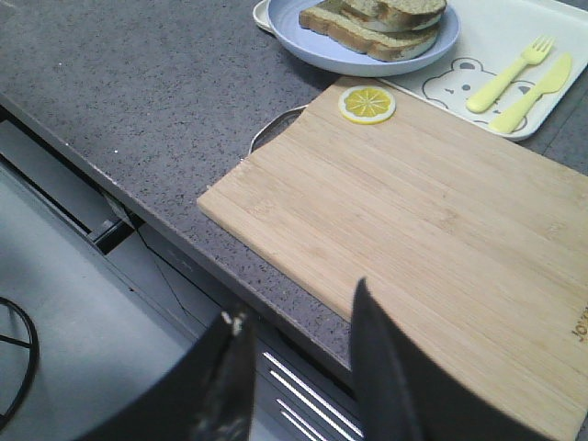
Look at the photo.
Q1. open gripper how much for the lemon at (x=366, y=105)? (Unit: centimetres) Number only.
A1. 5.8

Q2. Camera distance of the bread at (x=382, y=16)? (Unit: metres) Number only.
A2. 0.484

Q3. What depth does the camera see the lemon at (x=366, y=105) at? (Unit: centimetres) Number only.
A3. 46.7

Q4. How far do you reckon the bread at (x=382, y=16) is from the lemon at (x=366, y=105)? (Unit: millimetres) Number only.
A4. 101

